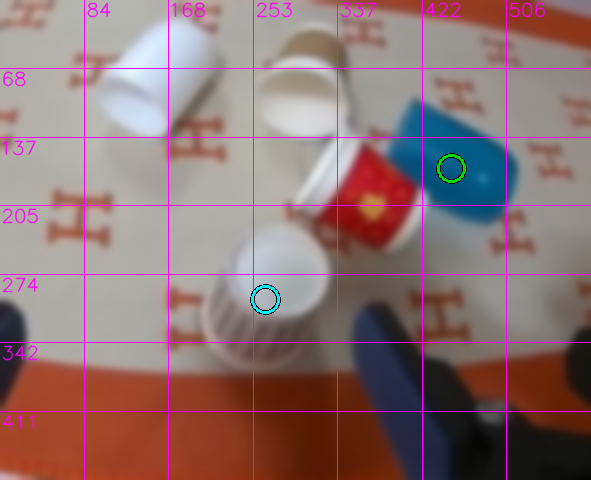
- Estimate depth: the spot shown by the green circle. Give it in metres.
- 0.382 meters.
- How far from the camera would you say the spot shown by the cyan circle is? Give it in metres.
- 0.269 meters.
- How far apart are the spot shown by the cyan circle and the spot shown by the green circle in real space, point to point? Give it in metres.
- 0.196 meters.
